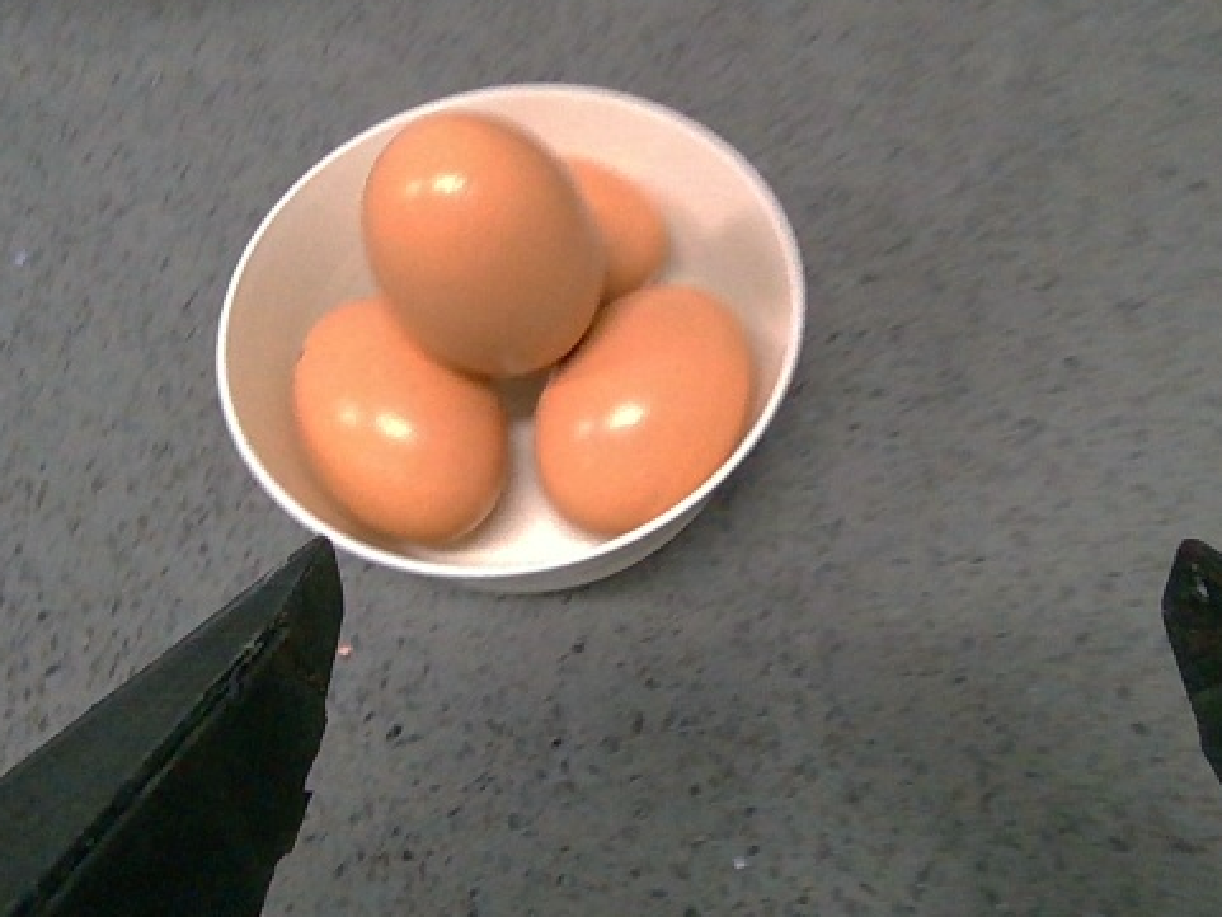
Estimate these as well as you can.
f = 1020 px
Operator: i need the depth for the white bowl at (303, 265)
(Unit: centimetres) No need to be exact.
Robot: 22 cm
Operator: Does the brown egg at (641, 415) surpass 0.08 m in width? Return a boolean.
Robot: false
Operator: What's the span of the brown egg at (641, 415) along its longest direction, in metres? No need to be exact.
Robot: 0.05 m
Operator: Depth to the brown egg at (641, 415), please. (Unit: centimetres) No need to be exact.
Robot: 19 cm
